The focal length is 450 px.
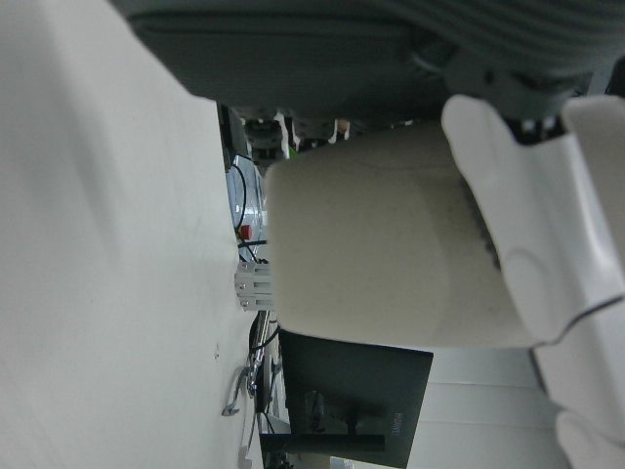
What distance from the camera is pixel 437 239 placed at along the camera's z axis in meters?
0.103

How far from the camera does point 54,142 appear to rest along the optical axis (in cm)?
22.5

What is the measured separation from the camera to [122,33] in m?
0.290

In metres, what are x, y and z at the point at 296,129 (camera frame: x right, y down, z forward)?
(-0.005, -0.032, 0.139)

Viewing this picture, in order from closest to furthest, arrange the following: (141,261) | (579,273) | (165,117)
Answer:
(579,273) < (141,261) < (165,117)

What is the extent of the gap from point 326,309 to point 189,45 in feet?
0.221

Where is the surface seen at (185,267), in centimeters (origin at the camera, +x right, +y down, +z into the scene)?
(-11.9, 3.2, 41.6)

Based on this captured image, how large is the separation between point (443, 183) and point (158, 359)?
0.319m

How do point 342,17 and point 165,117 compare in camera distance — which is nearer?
point 342,17

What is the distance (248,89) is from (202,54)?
0.49 inches

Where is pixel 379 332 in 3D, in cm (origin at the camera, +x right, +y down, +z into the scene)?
(1.6, 2.5, 11.3)

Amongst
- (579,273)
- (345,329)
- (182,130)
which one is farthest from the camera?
(182,130)

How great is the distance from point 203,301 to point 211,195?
0.113 m

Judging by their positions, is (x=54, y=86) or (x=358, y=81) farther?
(x=54, y=86)

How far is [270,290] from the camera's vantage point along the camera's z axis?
2.033ft

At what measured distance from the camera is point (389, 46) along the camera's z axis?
7.8 cm

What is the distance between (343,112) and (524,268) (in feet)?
0.163

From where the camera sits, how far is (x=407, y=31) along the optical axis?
74mm

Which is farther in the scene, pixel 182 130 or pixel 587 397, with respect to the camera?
pixel 182 130

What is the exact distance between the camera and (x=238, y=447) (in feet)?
2.177

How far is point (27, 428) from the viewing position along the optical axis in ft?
0.690

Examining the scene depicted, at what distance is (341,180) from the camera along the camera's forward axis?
110 millimetres

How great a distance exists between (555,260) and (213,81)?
69mm
